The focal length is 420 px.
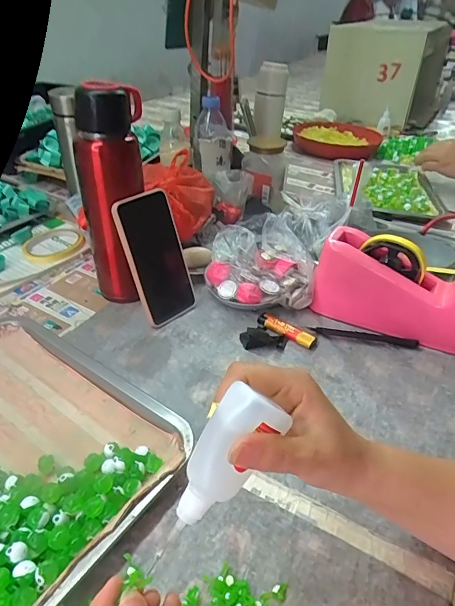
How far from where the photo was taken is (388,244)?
506mm

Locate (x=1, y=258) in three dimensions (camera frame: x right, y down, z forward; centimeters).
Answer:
(-34.2, -6.8, 63.3)

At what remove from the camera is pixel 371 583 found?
31.6 centimetres

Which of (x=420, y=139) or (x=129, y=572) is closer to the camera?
(x=129, y=572)

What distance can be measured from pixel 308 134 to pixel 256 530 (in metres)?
1.05

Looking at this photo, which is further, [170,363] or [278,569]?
[170,363]

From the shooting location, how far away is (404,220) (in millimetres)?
765

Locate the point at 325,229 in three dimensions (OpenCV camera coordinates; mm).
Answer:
(164, -122, 700)

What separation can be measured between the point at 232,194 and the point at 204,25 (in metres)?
0.30

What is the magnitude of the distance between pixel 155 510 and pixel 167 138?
61.4 cm

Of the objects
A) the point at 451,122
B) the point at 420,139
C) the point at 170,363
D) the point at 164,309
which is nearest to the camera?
the point at 170,363

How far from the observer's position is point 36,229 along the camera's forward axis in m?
0.71

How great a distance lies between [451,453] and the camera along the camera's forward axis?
40.6 centimetres

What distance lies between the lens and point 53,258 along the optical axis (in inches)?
25.72

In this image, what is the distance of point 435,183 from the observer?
91.8 centimetres

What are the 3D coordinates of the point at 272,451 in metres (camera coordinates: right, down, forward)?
(0.024, 0.078, 0.220)

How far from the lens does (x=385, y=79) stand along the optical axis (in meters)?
1.22

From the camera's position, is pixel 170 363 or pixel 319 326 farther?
pixel 319 326

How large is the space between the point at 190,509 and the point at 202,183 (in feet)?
1.73

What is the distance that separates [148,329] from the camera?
0.54 meters

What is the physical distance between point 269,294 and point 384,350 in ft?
0.52

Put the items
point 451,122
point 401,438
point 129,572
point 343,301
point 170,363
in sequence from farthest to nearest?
point 451,122 > point 343,301 > point 170,363 > point 401,438 > point 129,572

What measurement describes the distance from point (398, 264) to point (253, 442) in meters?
0.38
